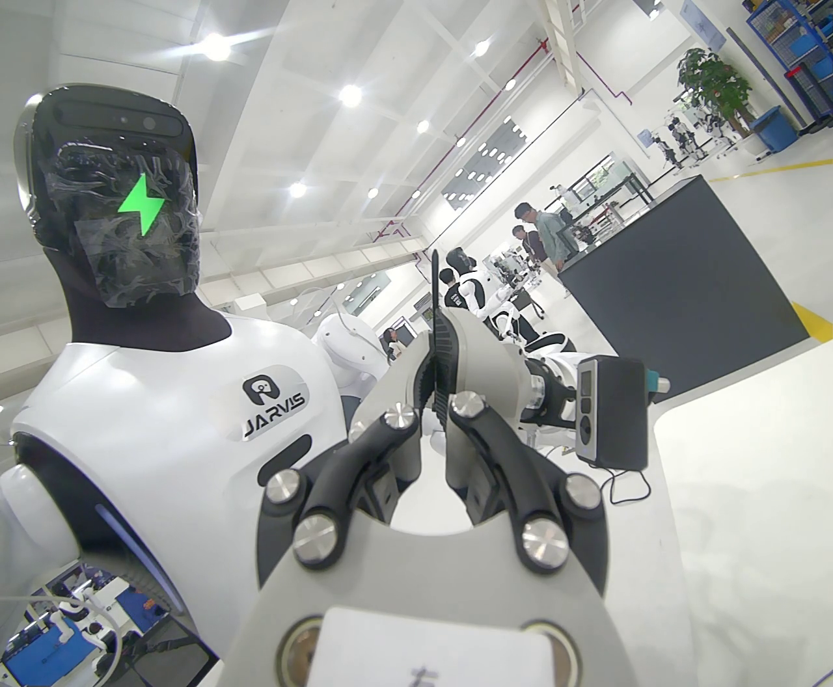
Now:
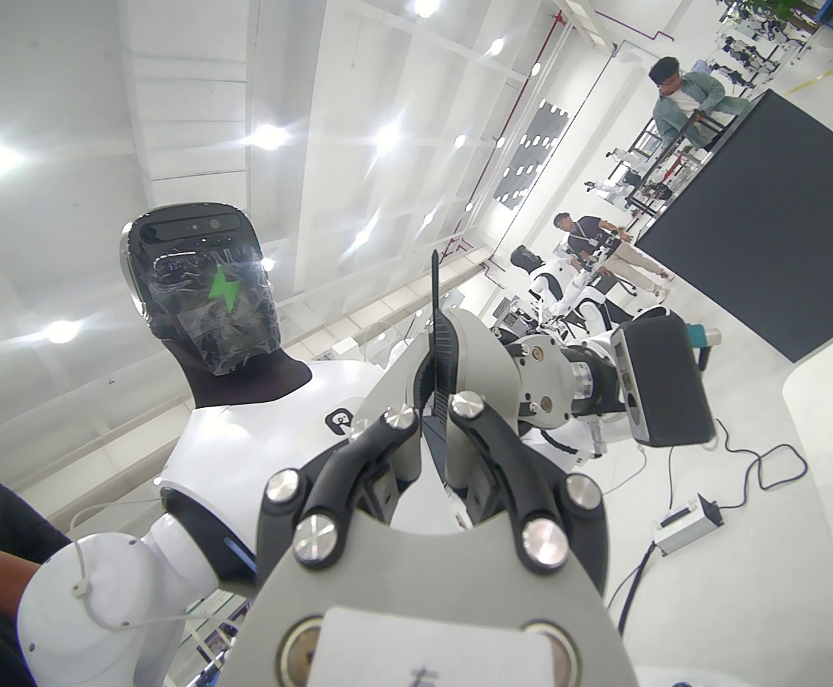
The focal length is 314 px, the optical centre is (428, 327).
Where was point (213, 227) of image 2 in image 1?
[146, 126]
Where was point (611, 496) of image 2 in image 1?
hidden
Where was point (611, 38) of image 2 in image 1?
[581, 82]
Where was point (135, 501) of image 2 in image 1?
out of view
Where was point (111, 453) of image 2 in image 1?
out of view
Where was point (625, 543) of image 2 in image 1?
hidden
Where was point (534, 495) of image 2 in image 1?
on the gripper
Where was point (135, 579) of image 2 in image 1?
out of view
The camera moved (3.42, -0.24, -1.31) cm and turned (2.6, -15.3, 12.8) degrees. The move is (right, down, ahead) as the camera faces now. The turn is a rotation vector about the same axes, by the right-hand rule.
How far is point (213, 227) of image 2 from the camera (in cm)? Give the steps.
Match in image 1: (146, 126)
Lens distortion: too large to triangulate
Depth: about 38.9 cm
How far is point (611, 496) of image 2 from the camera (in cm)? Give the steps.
Match in image 1: hidden, so can't triangulate
Depth: about 186.0 cm
